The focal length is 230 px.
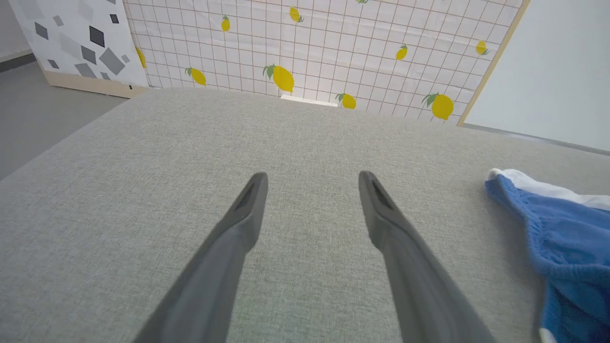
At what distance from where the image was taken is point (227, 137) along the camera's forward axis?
10.82 inches

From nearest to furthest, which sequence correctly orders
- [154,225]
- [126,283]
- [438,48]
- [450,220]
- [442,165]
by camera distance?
[126,283]
[154,225]
[450,220]
[442,165]
[438,48]

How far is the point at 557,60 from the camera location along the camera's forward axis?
2.681 feet

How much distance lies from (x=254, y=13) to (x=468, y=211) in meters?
0.803

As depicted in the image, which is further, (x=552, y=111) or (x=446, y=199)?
(x=552, y=111)

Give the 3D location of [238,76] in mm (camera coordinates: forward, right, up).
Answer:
(878, -243, 327)

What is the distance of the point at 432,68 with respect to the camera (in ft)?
2.484

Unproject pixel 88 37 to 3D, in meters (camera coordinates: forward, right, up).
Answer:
(0.861, -0.830, 0.484)

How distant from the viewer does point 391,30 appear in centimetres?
71.0

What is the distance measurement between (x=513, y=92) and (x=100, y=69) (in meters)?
1.714

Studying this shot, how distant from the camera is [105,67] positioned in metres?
0.940

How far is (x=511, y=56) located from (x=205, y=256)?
119.6 cm

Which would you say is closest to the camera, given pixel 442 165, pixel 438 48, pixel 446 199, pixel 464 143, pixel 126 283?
pixel 126 283

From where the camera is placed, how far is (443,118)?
848mm

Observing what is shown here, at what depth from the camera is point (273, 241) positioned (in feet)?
0.572

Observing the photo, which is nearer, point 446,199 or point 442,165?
point 446,199

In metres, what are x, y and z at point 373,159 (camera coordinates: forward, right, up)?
(0.262, 0.079, 0.004)

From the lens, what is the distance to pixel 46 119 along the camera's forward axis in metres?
0.866

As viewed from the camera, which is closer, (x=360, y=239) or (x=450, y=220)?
(x=360, y=239)

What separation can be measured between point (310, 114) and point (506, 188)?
9.54 inches

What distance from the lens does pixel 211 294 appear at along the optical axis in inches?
2.38

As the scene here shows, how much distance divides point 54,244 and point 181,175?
10.2cm

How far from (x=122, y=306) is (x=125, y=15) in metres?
1.031
